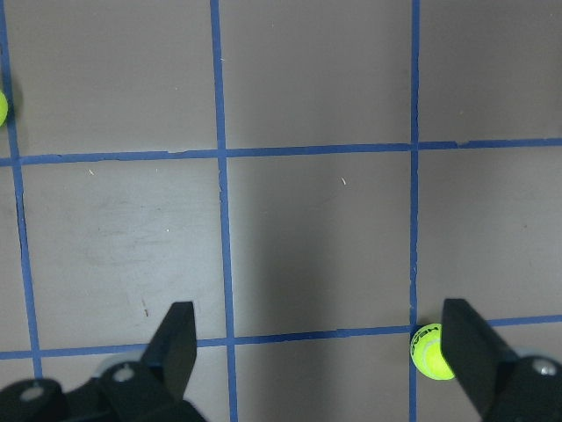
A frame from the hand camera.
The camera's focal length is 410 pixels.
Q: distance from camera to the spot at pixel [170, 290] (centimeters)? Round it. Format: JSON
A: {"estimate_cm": 51}
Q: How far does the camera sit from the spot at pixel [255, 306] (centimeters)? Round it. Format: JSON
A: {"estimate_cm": 52}
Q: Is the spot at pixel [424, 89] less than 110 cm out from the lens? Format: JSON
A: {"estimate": true}
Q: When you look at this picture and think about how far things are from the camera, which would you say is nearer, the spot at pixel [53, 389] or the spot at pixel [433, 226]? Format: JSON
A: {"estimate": "spot at pixel [53, 389]"}
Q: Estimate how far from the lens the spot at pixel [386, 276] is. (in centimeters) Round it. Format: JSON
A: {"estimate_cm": 53}
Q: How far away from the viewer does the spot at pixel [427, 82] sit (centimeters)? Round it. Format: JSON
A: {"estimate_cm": 50}
